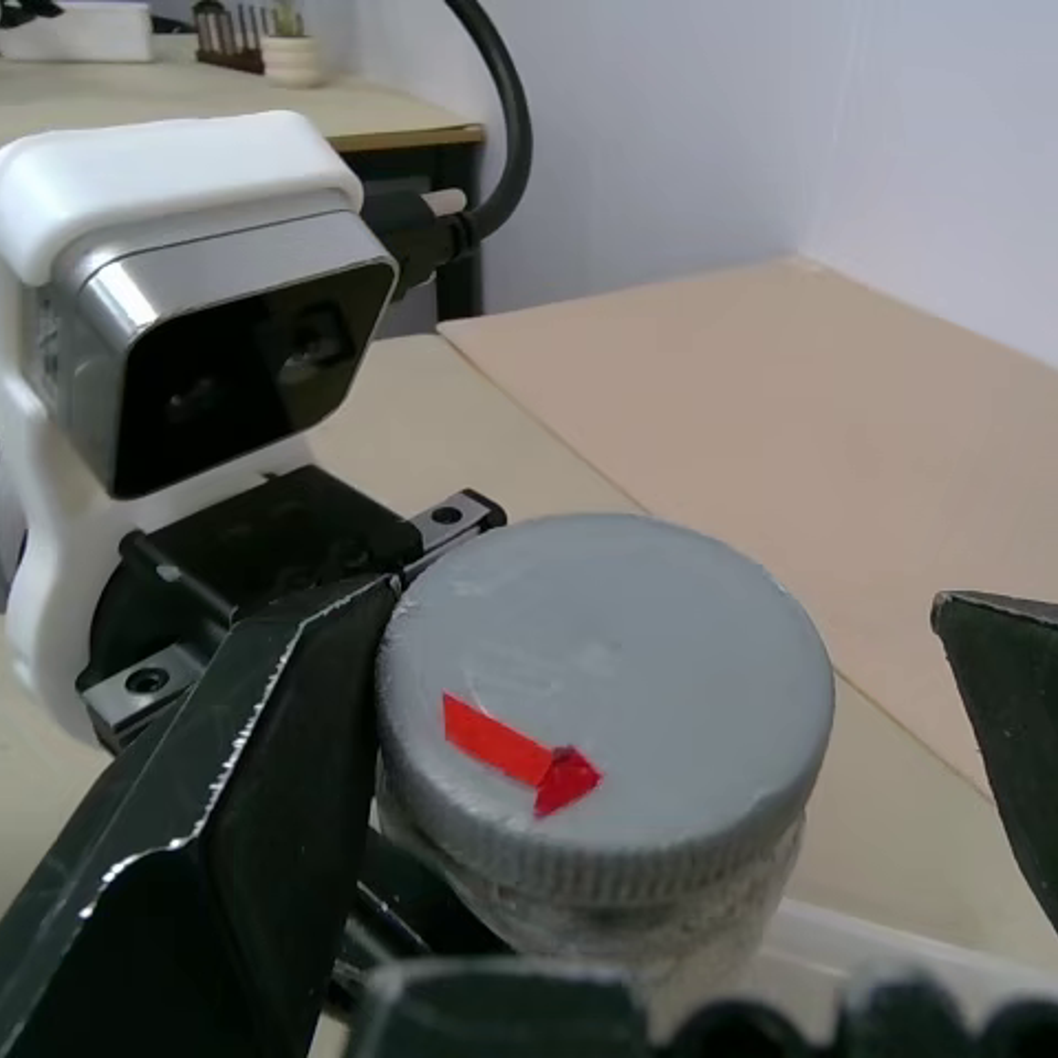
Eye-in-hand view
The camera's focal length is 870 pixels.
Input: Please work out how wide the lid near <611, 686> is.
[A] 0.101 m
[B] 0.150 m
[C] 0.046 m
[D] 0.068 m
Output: C
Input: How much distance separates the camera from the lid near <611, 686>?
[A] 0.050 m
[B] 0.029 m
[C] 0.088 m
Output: C
